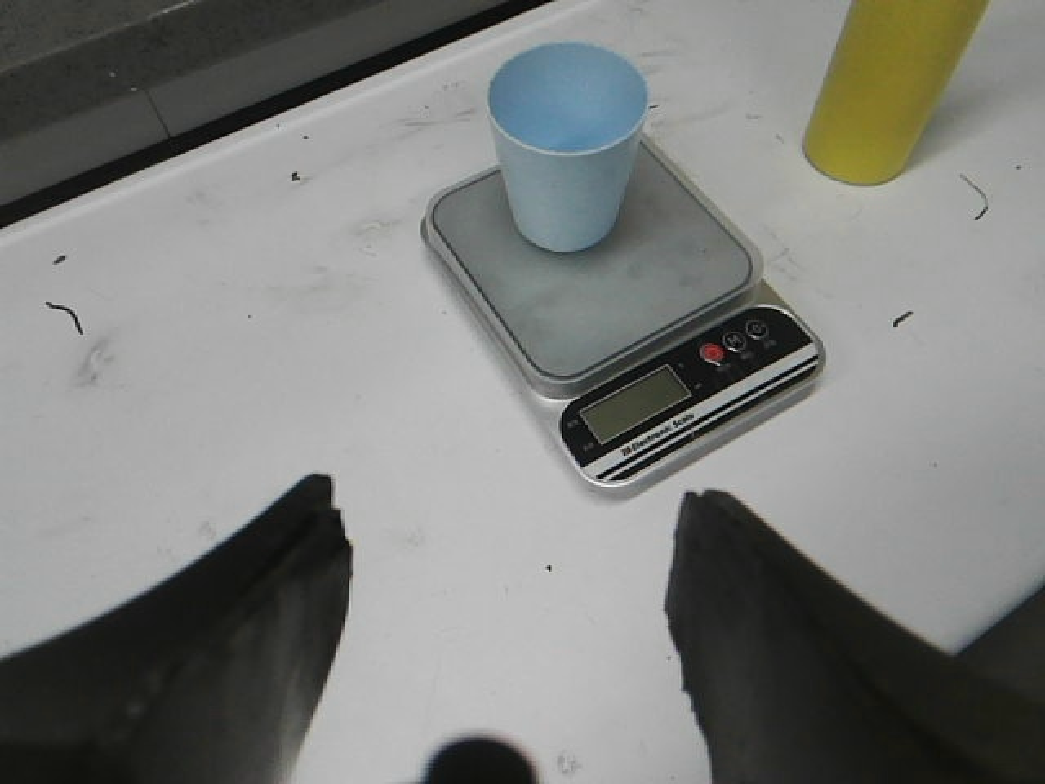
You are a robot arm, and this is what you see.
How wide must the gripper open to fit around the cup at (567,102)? approx. 6.4 centimeters
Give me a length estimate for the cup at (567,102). approx. 10.0 centimeters
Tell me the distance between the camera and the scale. approx. 40.0 centimeters
